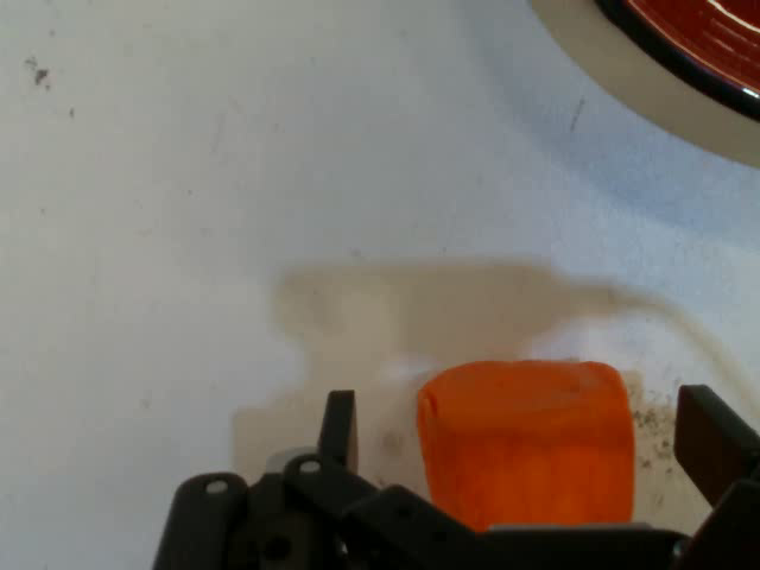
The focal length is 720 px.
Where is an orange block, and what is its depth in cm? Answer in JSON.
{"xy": [526, 439], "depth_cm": 17.8}
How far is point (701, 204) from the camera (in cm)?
22.2
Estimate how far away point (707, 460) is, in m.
0.153
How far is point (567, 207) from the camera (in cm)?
22.8
